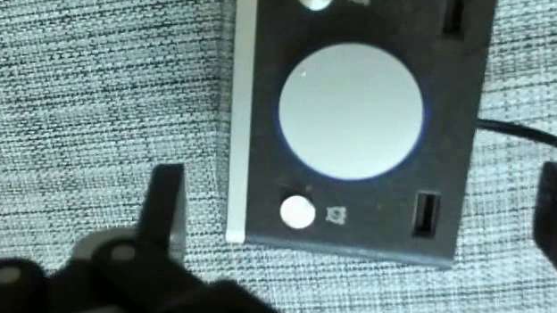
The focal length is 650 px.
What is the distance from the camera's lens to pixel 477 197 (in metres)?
0.257

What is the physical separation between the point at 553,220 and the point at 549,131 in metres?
0.096

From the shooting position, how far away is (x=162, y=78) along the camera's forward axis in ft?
0.816

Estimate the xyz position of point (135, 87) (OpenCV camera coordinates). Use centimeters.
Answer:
(-5.6, -2.7, 25.1)

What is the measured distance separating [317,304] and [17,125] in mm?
145

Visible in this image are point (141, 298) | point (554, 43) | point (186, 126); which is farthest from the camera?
point (186, 126)

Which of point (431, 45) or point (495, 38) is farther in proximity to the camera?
point (495, 38)

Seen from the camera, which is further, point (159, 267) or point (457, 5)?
point (457, 5)

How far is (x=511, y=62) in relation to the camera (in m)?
0.235

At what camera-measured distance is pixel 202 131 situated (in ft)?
0.840

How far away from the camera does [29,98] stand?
25.7cm

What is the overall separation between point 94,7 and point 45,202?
0.089m

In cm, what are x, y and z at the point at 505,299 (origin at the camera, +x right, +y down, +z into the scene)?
(9.0, 5.6, 27.2)

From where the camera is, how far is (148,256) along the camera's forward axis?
4.52 inches

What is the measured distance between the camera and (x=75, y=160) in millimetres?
267

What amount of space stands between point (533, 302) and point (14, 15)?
23.3 cm

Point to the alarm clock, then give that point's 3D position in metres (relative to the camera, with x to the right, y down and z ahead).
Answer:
[365,100], at (0.023, -0.015, 0.177)

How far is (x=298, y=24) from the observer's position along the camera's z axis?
0.171m

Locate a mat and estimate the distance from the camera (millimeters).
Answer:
(22, 45), 249 millimeters
